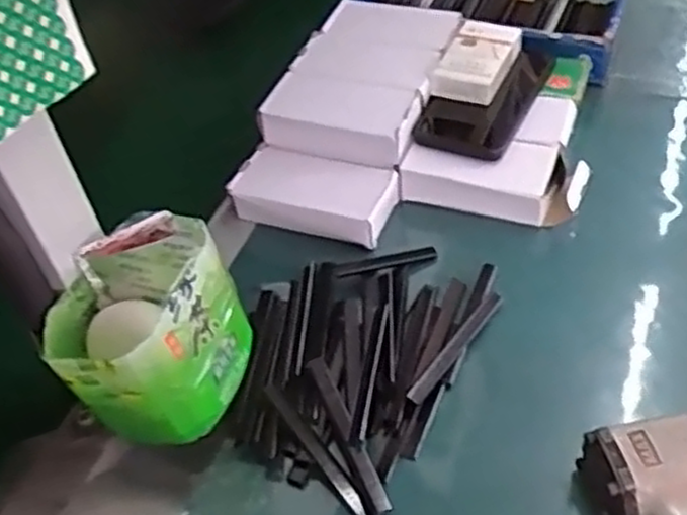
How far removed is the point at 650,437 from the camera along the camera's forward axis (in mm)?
431

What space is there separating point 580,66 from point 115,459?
52.3cm

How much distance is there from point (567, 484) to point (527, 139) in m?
0.301

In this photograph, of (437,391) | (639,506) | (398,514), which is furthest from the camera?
(437,391)

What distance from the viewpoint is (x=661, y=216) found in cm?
63.7

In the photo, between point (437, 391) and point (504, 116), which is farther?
point (504, 116)

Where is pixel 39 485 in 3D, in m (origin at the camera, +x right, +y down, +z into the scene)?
(-0.192, 0.144, 0.502)

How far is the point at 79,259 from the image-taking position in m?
0.452

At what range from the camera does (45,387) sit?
0.944 m

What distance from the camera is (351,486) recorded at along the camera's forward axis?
48.3 cm

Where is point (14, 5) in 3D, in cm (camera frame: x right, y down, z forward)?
(-15.0, -11.5, 36.5)

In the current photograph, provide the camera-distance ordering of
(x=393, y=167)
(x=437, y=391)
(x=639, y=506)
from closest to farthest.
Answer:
(x=639, y=506) → (x=437, y=391) → (x=393, y=167)

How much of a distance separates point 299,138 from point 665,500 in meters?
0.402

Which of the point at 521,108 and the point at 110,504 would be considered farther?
the point at 521,108

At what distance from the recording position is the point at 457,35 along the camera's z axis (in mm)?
713

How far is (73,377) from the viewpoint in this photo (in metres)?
0.432

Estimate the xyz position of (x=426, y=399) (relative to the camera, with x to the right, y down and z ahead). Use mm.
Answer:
(55, 94, 510)

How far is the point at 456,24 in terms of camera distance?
72.4 cm

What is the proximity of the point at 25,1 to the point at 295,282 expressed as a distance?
283 mm

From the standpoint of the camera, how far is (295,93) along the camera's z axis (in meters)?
0.684

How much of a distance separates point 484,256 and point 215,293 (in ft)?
0.775

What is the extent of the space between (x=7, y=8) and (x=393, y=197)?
35.4 cm

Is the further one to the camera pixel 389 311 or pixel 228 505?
pixel 389 311
